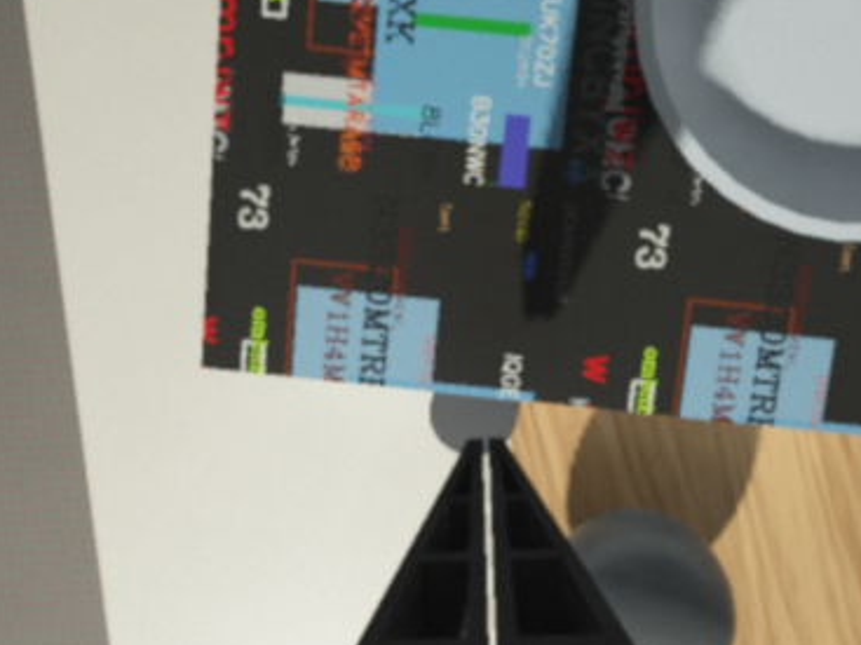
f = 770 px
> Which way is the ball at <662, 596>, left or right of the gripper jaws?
Right.
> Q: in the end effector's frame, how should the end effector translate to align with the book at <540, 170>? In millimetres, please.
Right by 11 millimetres, up by 53 millimetres.
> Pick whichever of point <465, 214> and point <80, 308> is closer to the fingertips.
Point <465, 214>.
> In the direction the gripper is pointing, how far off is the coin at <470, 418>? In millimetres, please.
55 millimetres.
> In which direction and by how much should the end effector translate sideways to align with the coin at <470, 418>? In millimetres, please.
Left by 3 millimetres.
